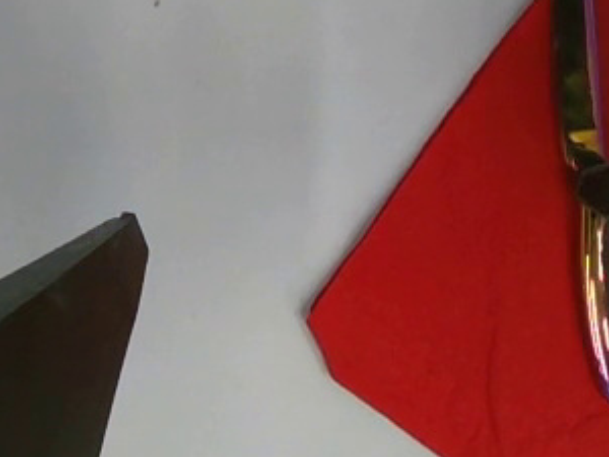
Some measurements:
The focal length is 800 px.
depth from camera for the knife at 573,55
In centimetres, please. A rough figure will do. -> 29 centimetres
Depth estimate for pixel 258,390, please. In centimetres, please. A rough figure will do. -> 28 centimetres
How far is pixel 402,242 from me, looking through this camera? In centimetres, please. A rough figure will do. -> 28 centimetres
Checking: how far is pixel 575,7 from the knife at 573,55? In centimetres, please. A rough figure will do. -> 2 centimetres
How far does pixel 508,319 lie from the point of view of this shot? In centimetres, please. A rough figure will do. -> 30 centimetres
